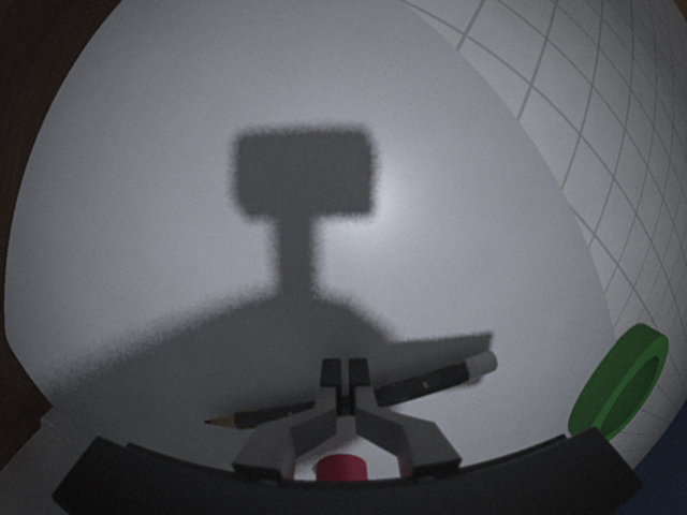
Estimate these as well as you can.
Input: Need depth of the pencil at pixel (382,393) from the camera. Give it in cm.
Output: 10.5 cm.
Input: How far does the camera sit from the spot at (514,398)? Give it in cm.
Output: 12.0 cm.
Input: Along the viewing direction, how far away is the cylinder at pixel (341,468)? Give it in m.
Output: 0.114 m.
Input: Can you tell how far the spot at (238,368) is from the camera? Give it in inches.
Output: 4.3 in.
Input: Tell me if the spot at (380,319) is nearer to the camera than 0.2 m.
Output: Yep.
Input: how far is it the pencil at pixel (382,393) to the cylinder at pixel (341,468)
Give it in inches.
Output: 2.2 in.
